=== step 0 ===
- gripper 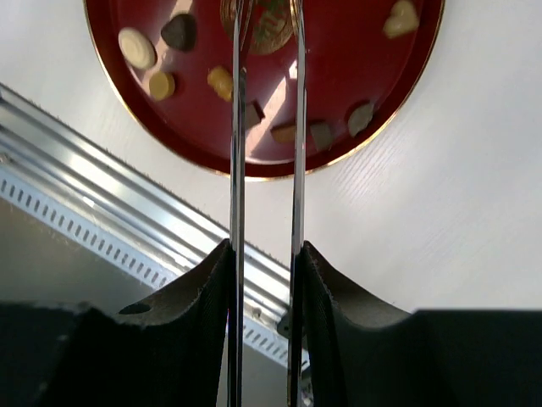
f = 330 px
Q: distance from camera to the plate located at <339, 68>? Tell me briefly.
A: 0.304 metres or so.
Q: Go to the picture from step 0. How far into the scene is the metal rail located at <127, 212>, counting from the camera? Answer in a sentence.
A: Its depth is about 0.391 metres.
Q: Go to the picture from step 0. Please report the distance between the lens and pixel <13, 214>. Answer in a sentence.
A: It's roughly 0.410 metres from the lens.
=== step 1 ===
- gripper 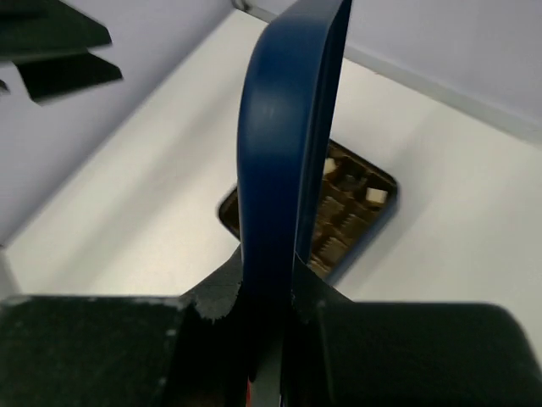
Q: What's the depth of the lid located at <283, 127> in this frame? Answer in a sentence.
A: I'd estimate 0.063 metres.
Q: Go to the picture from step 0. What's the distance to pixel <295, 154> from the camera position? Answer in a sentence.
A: I'd estimate 0.322 metres.
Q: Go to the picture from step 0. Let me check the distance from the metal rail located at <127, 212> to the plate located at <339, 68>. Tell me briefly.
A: approx 0.283 metres
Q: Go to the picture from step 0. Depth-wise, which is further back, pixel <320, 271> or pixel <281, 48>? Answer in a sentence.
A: Pixel <281, 48> sits farther back.
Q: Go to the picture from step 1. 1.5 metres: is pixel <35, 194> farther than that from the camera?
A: nope
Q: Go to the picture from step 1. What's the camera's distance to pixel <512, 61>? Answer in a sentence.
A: That's 0.376 metres.
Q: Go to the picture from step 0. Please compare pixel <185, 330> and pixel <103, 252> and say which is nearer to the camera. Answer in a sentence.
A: Pixel <185, 330> is in front.
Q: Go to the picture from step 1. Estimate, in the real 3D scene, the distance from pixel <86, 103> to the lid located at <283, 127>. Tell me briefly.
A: Estimated: 0.707 metres.
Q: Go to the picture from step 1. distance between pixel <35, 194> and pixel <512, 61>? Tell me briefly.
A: 0.835 metres or so.
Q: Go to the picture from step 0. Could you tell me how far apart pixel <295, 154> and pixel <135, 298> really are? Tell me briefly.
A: Straight line: 0.291 metres.
